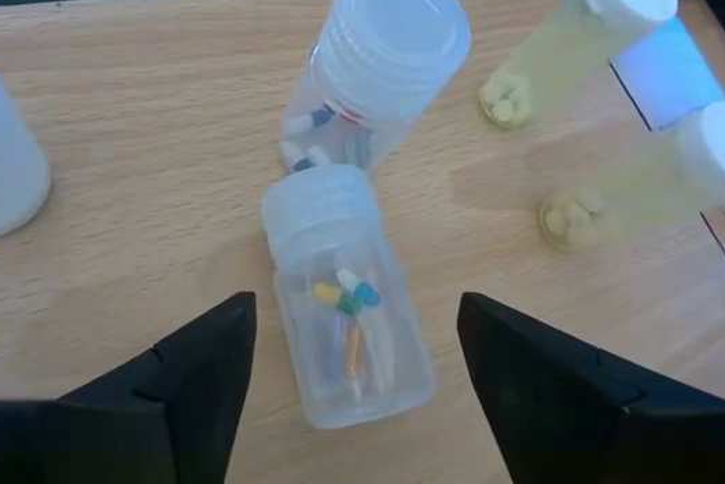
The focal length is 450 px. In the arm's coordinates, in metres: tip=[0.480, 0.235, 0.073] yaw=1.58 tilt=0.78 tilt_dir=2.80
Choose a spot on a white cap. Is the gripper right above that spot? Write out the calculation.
White cap: pixel (716, 128)
Spot straight below the gripper: (321, 335)
Gap right in the image ≈ 0.084 m
Gap up in the image ≈ 0.046 m
Image right, in the arm's axes = (cos(yaw), sin(yaw)) = (cos(1.58), sin(1.58)) = (-0.009, 1.000)
Image up, in the arm's axes = (-sin(yaw), cos(yaw)) = (-1.000, -0.009)
Move = gap right × image right + gap up × image up = 0.084 × (-0.009, 1.000) + 0.046 × (-1.000, -0.009) = (-0.047, 0.084) m
New position = tip + move = (0.480, 0.235) + (-0.047, 0.084) = (0.433, 0.319) m
Distance to move = √((-0.047)² + 0.084²) = 0.096 m
Lined up (within 0.02 m)? 0.096 ≥ 0.02, so no
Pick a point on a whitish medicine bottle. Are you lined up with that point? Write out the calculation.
Whitish medicine bottle: pixel (603, 18)
Spot straight below the gripper: (321, 335)
Gap right in the image ≈ 0.067 m
Gap up in the image ≈ 0.085 m
Image right, in the arm's axes = (cos(yaw), sin(yaw)) = (cos(1.58), sin(1.58)) = (-0.009, 1.000)
Image up, in the arm's axes = (-sin(yaw), cos(yaw)) = (-1.000, -0.009)
Move = gap right × image right + gap up × image up = 0.067 × (-0.009, 1.000) + 0.085 × (-1.000, -0.009) = (-0.086, 0.066) m
New position = tip + move = (0.480, 0.235) + (-0.086, 0.066) = (0.394, 0.301) m
Distance to move = √((-0.086)² + 0.066²) = 0.108 m
Lined up (within 0.02 m)? 0.108 ≥ 0.02, so no
